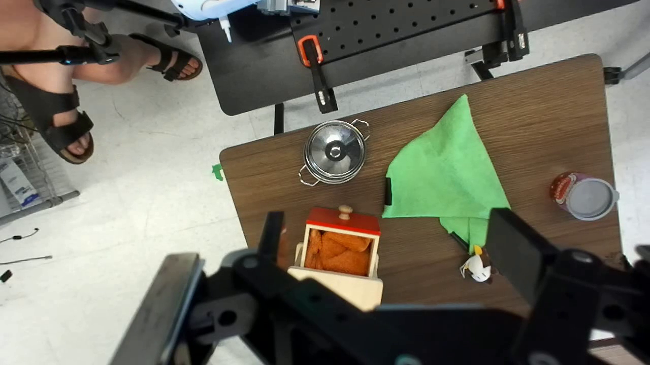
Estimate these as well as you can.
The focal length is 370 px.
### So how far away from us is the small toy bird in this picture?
59.8 centimeters

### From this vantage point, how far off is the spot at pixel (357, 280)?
55.3 centimeters

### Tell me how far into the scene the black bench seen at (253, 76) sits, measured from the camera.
60.3 centimeters

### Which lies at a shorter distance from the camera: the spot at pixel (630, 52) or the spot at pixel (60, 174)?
the spot at pixel (630, 52)

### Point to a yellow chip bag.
not in frame

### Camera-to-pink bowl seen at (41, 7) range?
no pink bowl in this image

